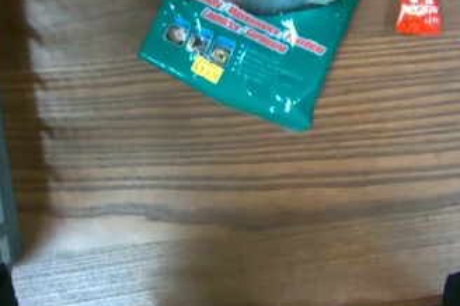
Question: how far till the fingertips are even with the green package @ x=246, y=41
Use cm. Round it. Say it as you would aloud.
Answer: twenty-six centimetres

